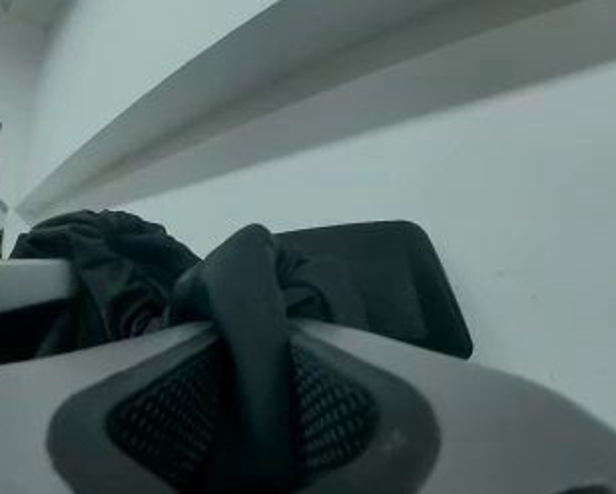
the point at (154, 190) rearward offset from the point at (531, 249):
364 mm
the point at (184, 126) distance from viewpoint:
605 mm
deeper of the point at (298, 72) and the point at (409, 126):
The point at (298, 72)
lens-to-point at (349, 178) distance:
415 mm
